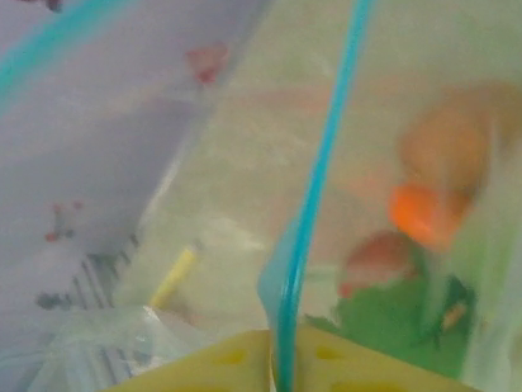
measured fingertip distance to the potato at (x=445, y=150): 30.0 centimetres
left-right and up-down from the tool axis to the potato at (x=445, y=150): right 12.7 centimetres; down 7.5 centimetres
